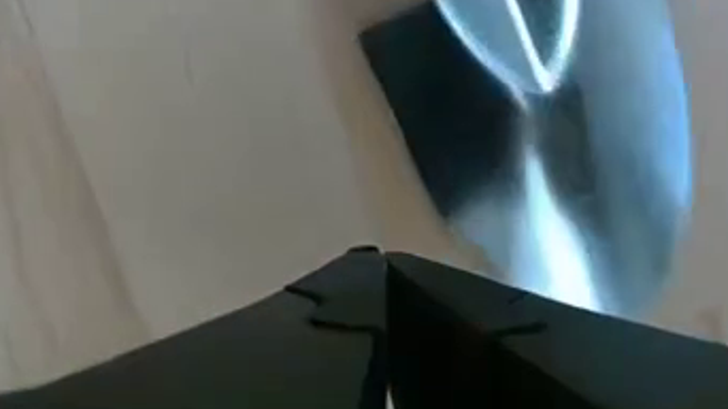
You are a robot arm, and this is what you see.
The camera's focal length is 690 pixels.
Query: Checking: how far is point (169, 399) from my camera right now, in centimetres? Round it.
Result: The camera is 4cm from point (169, 399).
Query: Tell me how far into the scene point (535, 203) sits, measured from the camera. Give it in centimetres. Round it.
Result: Around 12cm.
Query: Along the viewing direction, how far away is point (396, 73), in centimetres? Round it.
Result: It's 11cm away.
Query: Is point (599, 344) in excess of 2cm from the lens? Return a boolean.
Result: true
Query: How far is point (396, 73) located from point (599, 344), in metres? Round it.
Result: Just about 0.06m.
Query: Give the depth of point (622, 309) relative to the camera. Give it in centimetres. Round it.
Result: 13cm from the camera.
